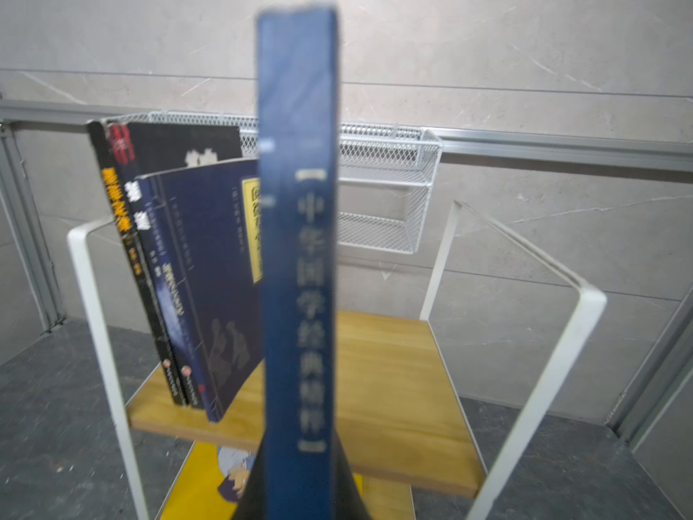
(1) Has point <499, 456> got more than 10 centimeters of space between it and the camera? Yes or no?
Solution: Yes
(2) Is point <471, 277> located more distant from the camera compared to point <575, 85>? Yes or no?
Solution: Yes
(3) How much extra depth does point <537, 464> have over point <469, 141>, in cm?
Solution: Around 6.6 centimeters, I think.
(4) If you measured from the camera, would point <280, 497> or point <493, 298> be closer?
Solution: It looks like point <280, 497> is nearer.
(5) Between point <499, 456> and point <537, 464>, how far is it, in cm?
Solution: Close to 38.5 centimeters.
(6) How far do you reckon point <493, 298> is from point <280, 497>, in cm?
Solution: roughly 55.5 centimeters
